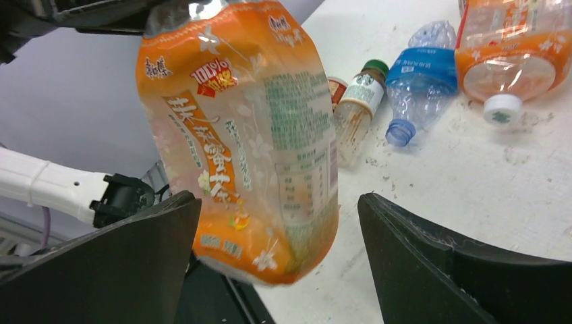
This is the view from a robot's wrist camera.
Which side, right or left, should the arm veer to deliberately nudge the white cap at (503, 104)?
right

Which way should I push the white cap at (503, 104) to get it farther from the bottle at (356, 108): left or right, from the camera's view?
right

